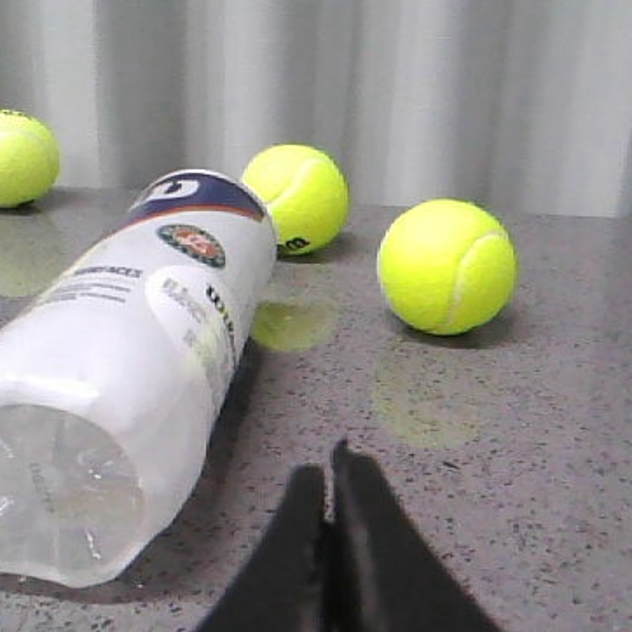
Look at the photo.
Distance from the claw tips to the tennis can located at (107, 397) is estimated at 12 cm.
